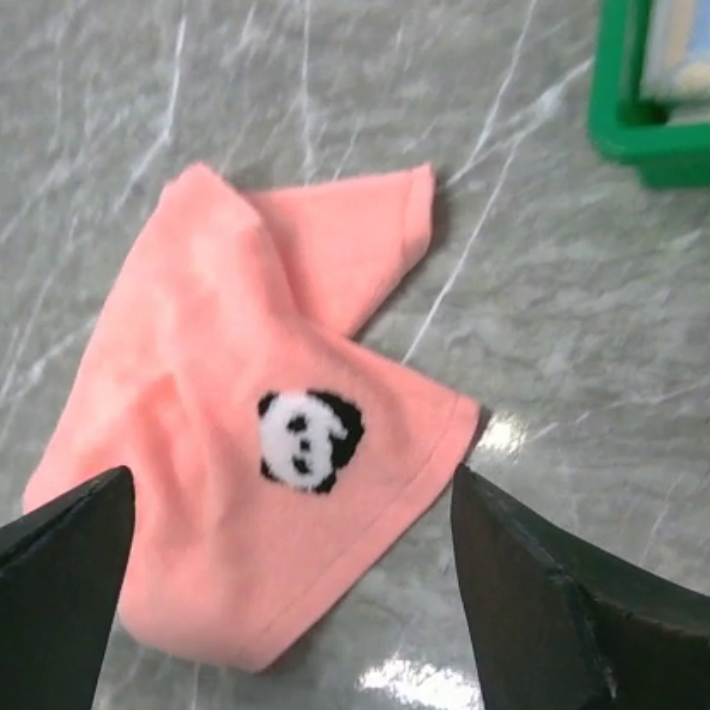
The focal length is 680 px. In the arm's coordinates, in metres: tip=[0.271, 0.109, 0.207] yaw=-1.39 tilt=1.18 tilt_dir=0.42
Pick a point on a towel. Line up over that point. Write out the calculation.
Towel: pixel (283, 449)
Spot straight below the gripper: (512, 528)
Offset right in the image: about -0.114 m
Offset up in the image: about 0.044 m
Image right, in the arm's axes = (cos(yaw), sin(yaw)) = (cos(-1.39), sin(-1.39)) = (0.180, -0.984)
Image up, in the arm's axes = (-sin(yaw), cos(yaw)) = (0.984, 0.180)
Move = offset right * image right + offset up * image up = -0.114 * (0.180, -0.984) + 0.044 * (0.984, 0.180) = (0.023, 0.120) m
Target = tip + move = (0.271, 0.109) + (0.023, 0.120) = (0.294, 0.229) m
Length of the move = sqrt(0.023^2 + 0.120^2) = 0.122 m
Already lined up (within 0.02 m)? 0.122 >= 0.02, so no
